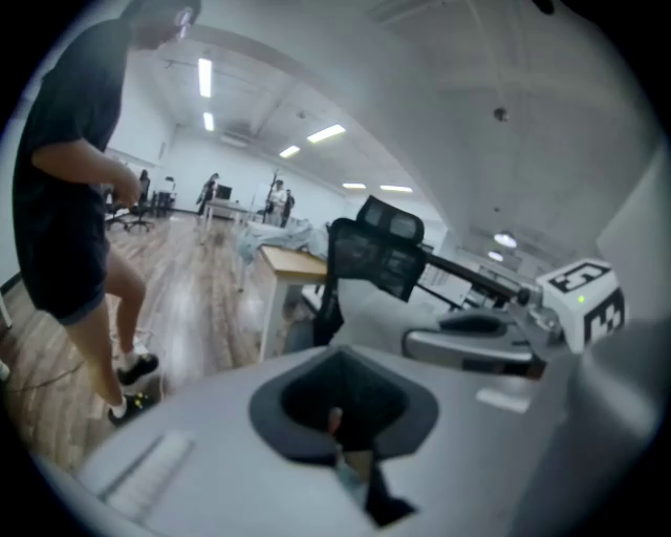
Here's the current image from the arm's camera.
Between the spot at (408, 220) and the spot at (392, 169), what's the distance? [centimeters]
467.4 cm
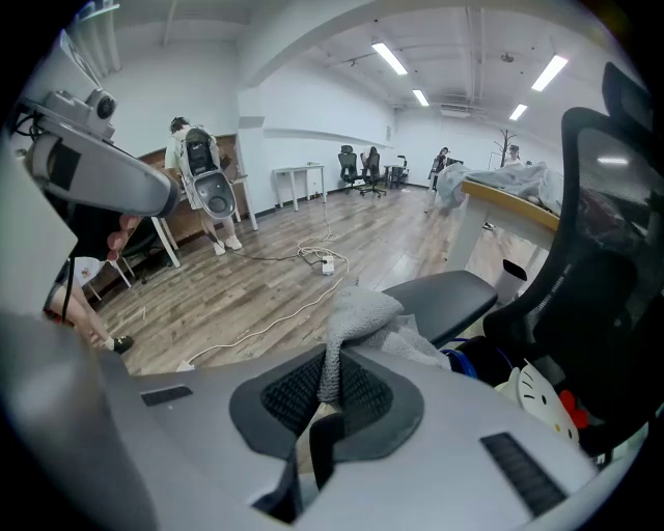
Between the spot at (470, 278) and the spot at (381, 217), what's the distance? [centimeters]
230.4 cm
